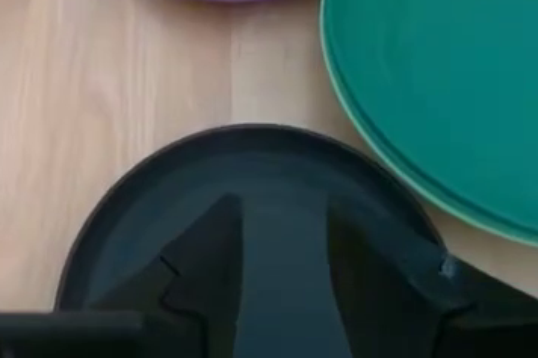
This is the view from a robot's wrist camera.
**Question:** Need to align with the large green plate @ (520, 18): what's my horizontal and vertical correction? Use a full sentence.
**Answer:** The planar move that aligns the end effector with the large green plate @ (520, 18) is 16.9 cm right and 1.1 cm up.

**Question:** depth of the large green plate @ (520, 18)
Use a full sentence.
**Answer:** From where the picture was taken, the large green plate @ (520, 18) is about 30.5 cm away.

